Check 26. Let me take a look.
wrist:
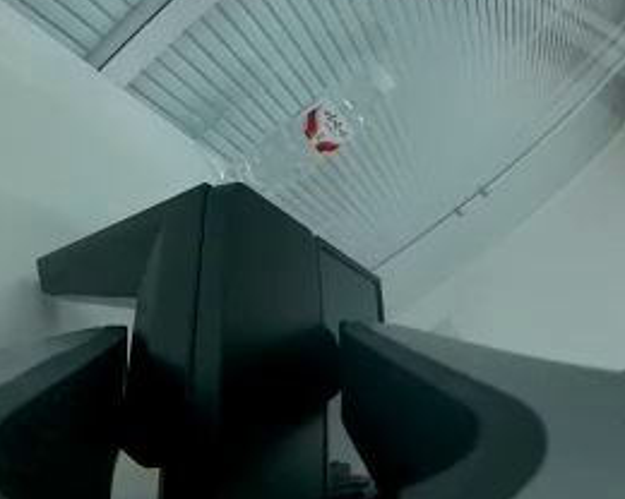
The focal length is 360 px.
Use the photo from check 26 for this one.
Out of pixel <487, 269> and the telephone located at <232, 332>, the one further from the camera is pixel <487, 269>.
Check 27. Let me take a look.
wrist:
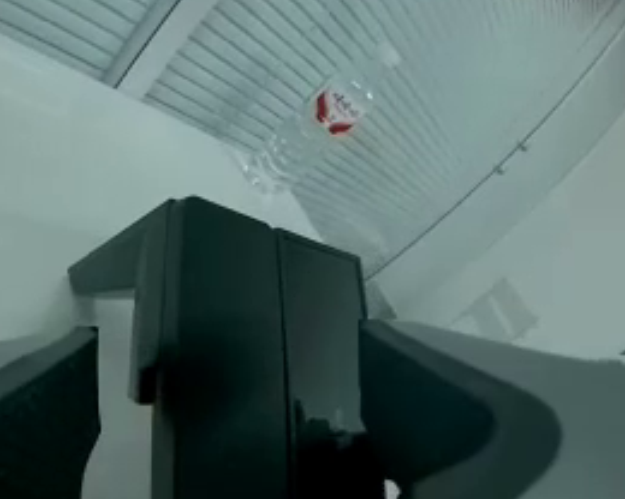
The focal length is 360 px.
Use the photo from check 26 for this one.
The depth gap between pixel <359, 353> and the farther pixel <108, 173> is 11.1 centimetres.
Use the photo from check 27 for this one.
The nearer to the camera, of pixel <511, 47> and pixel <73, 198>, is pixel <73, 198>.
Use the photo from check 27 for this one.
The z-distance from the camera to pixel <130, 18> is 29.2 centimetres.
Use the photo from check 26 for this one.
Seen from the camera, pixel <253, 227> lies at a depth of 10.9 centimetres.
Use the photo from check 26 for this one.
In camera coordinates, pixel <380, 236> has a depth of 108.2 centimetres.
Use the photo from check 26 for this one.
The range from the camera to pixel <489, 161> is 105.0 centimetres.
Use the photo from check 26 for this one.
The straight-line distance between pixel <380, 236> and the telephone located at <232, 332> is 100.8 centimetres.
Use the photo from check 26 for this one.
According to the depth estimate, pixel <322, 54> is 44.4 centimetres from the camera.
